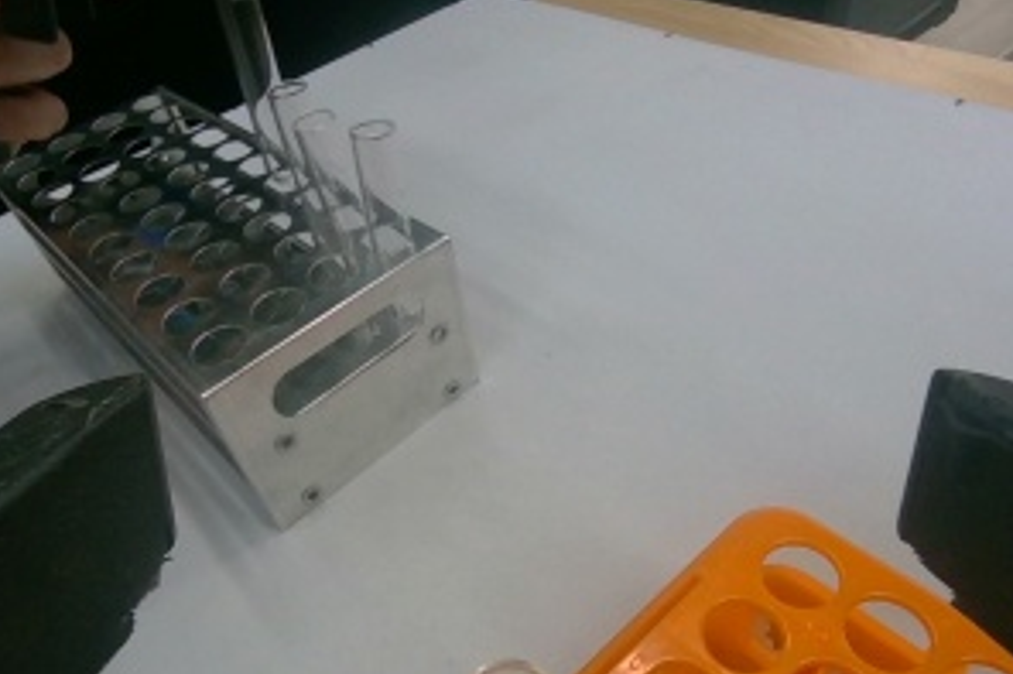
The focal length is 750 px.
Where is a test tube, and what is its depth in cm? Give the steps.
Pixel: (374, 135)
Edges: (371, 120), (393, 266)
Apparent span = √((393 − 371)² + (266 − 120)²) = 148 px
Physical span ≈ 4.7 cm
Depth = focal length × physical span / apparent span = 750 × 4.7 / 148 = 23.8 cm
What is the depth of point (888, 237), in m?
0.335
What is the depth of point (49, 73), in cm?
28.4
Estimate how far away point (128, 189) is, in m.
0.325
